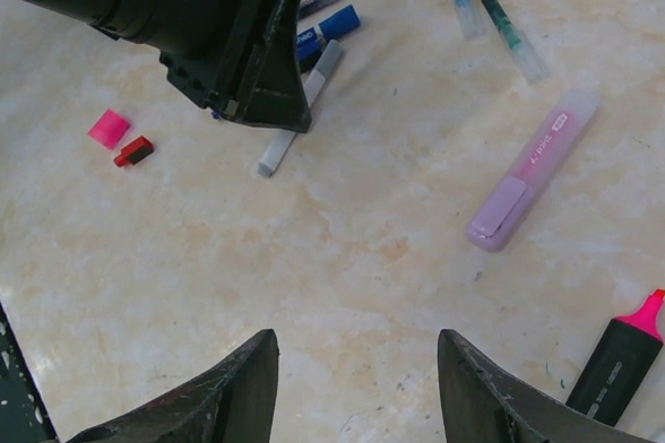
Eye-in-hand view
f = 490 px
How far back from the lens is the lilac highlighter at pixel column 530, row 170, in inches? 11.8 in
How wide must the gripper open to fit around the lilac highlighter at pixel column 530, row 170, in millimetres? 24 mm
